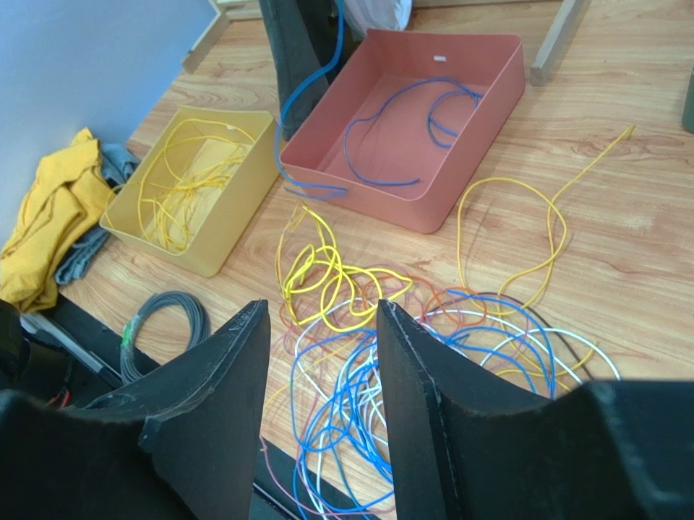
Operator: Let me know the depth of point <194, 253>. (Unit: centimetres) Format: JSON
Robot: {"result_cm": 49.6}
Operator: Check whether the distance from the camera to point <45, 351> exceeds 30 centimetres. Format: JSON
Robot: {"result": true}
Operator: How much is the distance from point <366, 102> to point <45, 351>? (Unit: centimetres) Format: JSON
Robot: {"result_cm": 47.7}
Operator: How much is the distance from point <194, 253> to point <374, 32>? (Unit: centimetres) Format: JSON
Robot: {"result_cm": 32.4}
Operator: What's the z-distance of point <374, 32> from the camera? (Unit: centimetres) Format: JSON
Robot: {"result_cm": 53.6}
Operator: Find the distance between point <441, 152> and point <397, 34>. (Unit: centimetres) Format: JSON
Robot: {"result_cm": 14.8}
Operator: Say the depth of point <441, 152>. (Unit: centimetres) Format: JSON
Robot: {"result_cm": 49.3}
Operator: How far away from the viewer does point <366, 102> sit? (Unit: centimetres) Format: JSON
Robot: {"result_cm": 57.6}
